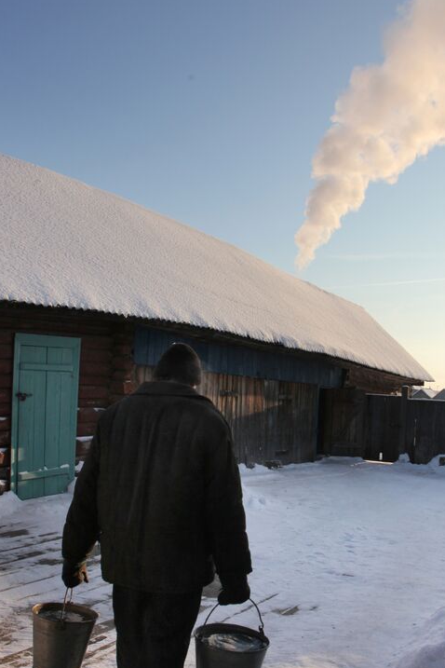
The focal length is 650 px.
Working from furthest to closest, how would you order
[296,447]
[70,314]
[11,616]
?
[296,447] → [70,314] → [11,616]

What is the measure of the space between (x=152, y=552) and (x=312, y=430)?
14.4 metres

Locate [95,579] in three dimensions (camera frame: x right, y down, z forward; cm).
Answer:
(-110, 211, 555)

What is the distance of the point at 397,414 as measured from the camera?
17101 mm

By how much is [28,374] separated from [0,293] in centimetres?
155

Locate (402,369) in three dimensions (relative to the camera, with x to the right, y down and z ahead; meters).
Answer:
(6.02, 1.18, 21.54)

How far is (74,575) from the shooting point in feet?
9.54

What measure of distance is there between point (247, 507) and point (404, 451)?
30.6 feet

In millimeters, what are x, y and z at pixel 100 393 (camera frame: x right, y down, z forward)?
(-1880, 920, 10058)

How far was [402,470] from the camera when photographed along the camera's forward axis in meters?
15.6

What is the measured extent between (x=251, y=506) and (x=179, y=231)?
9.39 metres

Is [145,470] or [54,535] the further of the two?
[54,535]

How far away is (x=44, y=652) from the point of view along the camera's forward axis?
10.2 ft

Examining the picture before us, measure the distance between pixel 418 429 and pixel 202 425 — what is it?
604 inches

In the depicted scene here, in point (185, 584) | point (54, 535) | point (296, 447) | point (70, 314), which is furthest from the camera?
point (296, 447)

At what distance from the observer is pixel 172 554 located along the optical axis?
2.54 m

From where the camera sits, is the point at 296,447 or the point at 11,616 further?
the point at 296,447

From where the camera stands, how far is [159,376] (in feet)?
9.24

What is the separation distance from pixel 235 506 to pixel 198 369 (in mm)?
626

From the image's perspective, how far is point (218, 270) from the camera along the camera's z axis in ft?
50.7

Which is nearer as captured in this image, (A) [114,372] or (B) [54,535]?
(B) [54,535]

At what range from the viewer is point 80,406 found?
9720mm

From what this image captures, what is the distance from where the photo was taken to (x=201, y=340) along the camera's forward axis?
1205 centimetres
